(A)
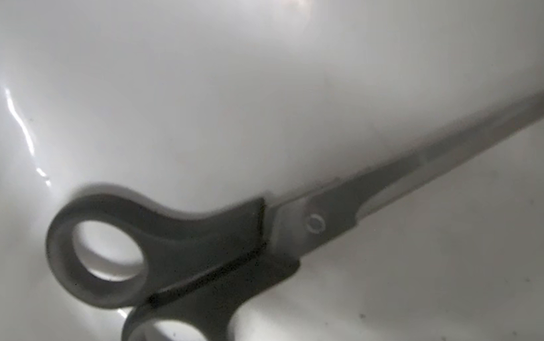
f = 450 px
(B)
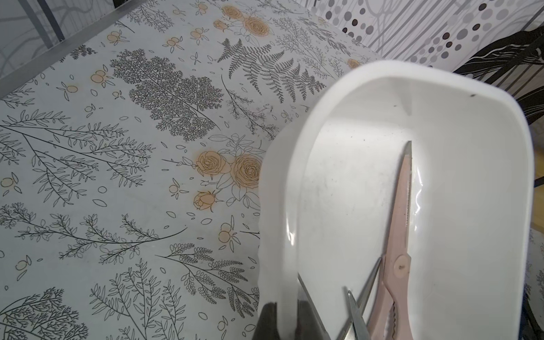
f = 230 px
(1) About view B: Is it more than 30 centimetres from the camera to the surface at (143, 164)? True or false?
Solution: False
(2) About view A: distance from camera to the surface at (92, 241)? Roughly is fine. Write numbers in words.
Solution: Twelve centimetres
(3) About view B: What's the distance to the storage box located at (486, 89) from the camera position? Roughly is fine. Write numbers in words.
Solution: Eleven centimetres
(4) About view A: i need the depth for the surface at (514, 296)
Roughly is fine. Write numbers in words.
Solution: Twelve centimetres
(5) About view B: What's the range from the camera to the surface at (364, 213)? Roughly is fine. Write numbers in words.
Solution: Fifteen centimetres
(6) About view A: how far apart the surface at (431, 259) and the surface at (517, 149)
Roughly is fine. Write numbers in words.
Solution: Three centimetres
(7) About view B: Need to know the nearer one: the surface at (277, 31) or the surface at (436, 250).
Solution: The surface at (436, 250)
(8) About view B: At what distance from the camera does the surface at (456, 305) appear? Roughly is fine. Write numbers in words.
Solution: Fifteen centimetres
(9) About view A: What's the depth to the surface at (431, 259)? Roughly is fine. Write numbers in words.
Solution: Twelve centimetres
